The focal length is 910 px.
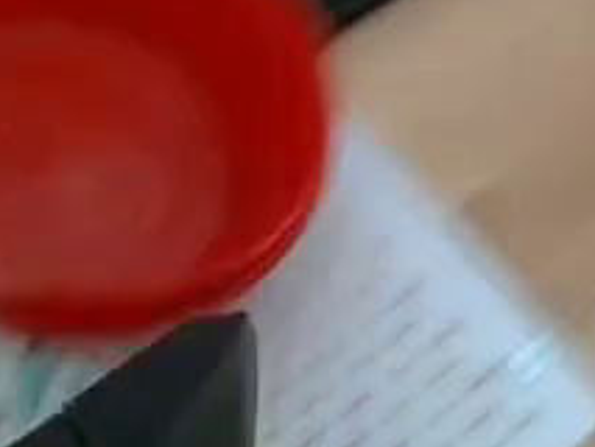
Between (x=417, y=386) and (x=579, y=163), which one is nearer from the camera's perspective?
(x=417, y=386)

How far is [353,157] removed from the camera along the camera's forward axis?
276mm

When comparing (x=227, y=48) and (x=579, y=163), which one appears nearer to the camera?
(x=227, y=48)

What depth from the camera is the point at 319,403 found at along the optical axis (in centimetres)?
24.2

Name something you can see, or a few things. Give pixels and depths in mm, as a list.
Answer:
- red bowls (65, 113): 246 mm

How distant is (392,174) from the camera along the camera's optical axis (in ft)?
0.899

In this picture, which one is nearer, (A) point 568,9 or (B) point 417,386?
(B) point 417,386

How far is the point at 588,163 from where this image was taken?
432mm

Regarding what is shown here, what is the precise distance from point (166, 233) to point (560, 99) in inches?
10.95

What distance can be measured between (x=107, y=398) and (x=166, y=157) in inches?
6.70

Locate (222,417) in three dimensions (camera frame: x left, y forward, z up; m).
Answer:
(0.007, 0.088, -0.018)

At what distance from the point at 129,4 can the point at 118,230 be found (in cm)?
6.5

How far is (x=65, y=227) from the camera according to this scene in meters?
0.233

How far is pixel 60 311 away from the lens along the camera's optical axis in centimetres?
18.5

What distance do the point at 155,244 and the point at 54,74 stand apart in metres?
0.057

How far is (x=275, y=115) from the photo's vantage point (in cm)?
23.6

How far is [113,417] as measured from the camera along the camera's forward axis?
0.249ft

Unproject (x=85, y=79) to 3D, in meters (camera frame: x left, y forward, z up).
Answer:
(0.058, 0.250, 0.040)
